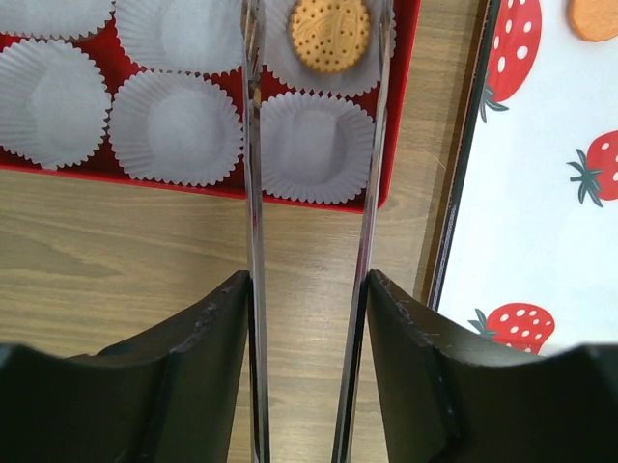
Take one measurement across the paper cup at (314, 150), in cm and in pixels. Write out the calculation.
Actual size ≈ 6.5 cm
Endpoints: (309, 202), (320, 96)
Apparent size = √((320 - 309)² + (202 - 96)²) = 107 px
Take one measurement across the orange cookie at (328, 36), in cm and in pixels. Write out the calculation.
Actual size ≈ 4.6 cm
Endpoints: (292, 36), (369, 36)
Apparent size = 369 - 292 = 77 px
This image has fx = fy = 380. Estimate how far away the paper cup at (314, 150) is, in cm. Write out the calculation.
Distance = focal length × actual size / apparent size = 380 × 6.5 / 107 = 23.1 cm
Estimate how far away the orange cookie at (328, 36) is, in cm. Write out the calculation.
Distance = focal length × actual size / apparent size = 380 × 4.6 / 77 = 22.7 cm
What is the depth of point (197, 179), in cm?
22.6
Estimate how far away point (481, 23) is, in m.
0.236
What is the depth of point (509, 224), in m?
0.260
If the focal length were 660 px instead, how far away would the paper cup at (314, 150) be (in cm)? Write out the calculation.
Distance = focal length × actual size / apparent size = 660 × 6.5 / 107 = 40.1 cm
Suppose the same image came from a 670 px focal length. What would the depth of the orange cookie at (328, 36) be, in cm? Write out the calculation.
Distance = focal length × actual size / apparent size = 670 × 4.6 / 77 = 40.0 cm
